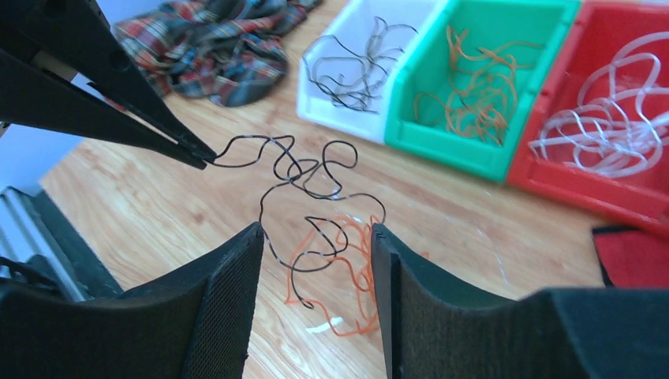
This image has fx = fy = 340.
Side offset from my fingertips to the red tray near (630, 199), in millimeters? Right: 226 millimetres
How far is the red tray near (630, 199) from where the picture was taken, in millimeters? Around 247 millimetres
